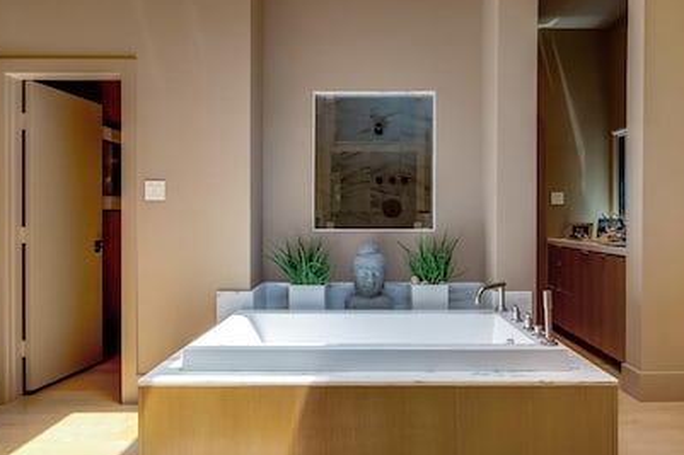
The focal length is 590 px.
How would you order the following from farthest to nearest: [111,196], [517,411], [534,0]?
[111,196] > [534,0] > [517,411]

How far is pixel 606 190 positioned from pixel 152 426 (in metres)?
4.30

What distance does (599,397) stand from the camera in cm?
202

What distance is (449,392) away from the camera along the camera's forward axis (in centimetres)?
206

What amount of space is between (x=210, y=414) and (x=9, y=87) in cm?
235

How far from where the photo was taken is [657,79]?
317cm

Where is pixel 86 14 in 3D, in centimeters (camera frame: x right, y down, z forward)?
(-141, -118, 338)

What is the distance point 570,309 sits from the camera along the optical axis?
4.55 metres

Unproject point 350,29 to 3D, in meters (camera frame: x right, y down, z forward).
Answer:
(0.06, -1.21, 3.62)

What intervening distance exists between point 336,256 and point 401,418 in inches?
66.4

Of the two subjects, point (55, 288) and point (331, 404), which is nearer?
point (331, 404)

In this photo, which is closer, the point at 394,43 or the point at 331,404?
the point at 331,404

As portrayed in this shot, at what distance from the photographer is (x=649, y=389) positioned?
125 inches

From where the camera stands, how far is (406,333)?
10.2ft

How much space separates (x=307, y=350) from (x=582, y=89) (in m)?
4.02

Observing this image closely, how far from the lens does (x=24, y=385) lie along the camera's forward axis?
11.6ft

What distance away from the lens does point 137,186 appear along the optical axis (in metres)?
3.38

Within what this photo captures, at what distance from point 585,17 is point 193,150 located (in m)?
3.50

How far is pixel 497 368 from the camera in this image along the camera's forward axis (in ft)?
7.07

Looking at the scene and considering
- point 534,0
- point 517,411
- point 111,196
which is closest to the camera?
point 517,411

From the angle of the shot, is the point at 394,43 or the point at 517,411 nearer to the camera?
the point at 517,411

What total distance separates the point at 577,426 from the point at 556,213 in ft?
11.0

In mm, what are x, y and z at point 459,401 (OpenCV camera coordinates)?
(412, 604, 2051)
